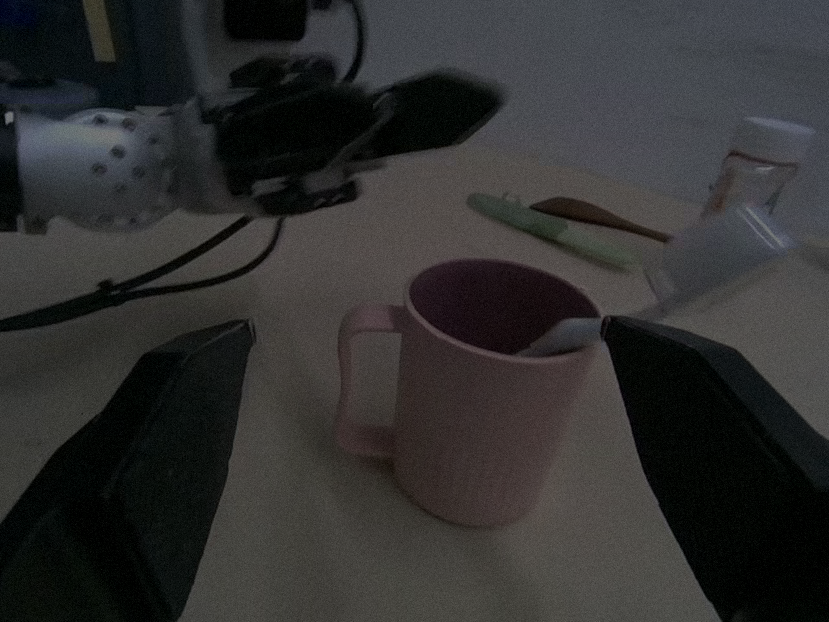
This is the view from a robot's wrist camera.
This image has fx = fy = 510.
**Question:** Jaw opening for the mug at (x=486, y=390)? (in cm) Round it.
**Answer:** Around 10 cm

